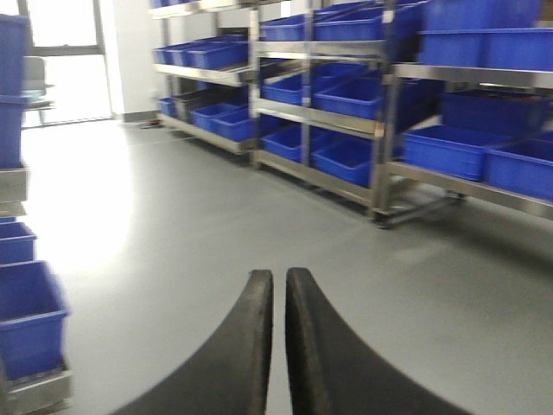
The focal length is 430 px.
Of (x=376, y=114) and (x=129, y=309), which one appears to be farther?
(x=376, y=114)

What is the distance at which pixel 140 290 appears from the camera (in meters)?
1.83

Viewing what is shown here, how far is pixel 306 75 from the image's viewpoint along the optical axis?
2.77 meters

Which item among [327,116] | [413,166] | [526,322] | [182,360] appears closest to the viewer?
[182,360]

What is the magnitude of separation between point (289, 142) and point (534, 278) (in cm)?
195.8

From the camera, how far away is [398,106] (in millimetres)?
2215

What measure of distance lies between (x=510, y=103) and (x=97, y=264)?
6.997 ft

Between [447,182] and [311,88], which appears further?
[311,88]

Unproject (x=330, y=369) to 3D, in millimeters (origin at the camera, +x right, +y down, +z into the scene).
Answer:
(9, 29, 70)

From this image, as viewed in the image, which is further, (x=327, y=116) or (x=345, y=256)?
(x=327, y=116)

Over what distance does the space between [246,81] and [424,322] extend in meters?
2.38

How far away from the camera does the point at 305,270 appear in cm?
11.5

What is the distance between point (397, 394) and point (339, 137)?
292.7 centimetres

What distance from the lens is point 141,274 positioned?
1.95 metres

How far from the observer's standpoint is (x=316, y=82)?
2812mm

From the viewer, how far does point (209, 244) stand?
222.7cm

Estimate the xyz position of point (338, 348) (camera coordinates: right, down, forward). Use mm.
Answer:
(11, 28, 77)

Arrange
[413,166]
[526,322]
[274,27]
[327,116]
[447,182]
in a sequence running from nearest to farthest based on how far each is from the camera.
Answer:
1. [526,322]
2. [447,182]
3. [413,166]
4. [327,116]
5. [274,27]

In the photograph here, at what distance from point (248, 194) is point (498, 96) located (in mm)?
1587

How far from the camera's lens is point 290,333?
98 millimetres

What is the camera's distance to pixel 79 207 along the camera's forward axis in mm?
2751

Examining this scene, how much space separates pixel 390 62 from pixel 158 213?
158.8cm

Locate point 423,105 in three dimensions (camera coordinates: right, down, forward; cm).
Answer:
(82.4, -50.2, 242.1)
